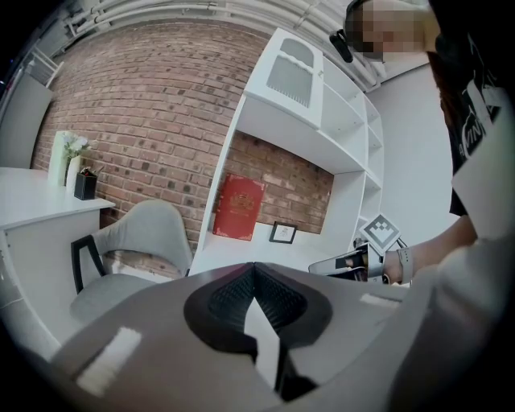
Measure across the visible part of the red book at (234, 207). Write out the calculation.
Physical span ≈ 17.7 cm
Edges: (219, 203), (258, 213)
Apparent span = sqrt((258 - 219)^2 + (213 - 203)^2) = 40 px
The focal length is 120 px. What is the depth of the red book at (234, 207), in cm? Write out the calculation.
Distance = focal length * physical span / apparent span = 120 * 17.7 / 40 = 53.1 cm
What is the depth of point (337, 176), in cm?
72.3
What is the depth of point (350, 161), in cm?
51.4
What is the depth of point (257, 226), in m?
0.621
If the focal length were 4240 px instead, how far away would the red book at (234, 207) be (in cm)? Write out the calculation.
Distance = focal length * physical span / apparent span = 4240 * 17.7 / 40 = 1876.2 cm
